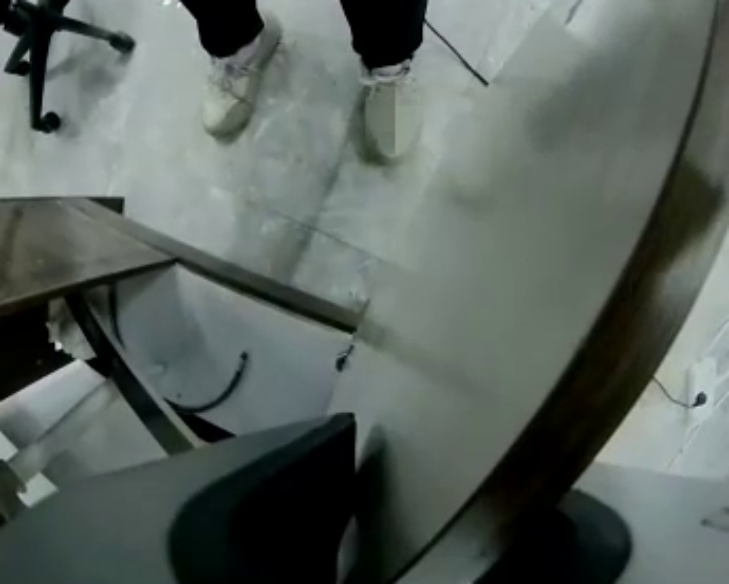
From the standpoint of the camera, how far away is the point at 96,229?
48.8 cm

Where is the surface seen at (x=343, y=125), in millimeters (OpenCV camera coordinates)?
(-49, -348, 620)

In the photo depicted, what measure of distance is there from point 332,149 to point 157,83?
1.703 feet

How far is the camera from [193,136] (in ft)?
2.202

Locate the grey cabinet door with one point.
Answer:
[605,176]

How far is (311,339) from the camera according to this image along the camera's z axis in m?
0.508

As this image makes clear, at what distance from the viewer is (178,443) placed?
30.3 cm

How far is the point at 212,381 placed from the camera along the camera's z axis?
560 mm

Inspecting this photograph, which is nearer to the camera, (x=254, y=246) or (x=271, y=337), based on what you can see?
(x=271, y=337)

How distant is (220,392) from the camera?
56.3 centimetres

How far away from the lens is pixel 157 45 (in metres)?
0.626

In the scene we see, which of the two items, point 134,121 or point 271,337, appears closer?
point 271,337

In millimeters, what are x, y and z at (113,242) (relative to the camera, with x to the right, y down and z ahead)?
(-429, -77, 470)

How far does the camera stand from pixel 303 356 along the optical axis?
518 mm

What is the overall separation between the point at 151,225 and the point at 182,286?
364mm

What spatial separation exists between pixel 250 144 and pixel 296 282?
1.075 ft

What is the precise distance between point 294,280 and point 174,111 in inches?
20.52
